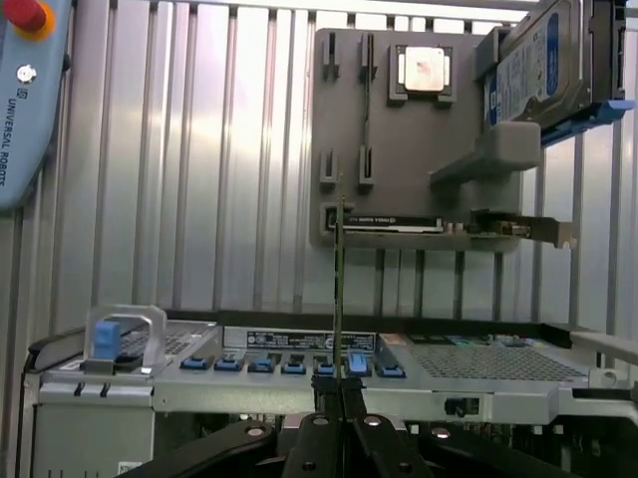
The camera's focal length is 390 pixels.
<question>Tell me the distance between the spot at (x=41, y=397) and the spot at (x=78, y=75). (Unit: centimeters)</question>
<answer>Close to 31.5 centimeters.</answer>
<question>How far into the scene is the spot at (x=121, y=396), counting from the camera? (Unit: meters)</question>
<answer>Estimated at 0.217 meters.</answer>
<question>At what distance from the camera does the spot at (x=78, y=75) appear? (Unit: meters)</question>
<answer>0.384 meters, roughly.</answer>
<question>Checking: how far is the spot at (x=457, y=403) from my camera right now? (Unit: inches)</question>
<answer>Approximately 8.7 inches.</answer>
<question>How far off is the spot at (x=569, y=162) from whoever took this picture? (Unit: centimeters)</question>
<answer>Depth: 39.9 centimeters.</answer>
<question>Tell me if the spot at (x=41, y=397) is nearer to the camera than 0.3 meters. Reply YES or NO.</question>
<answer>YES</answer>
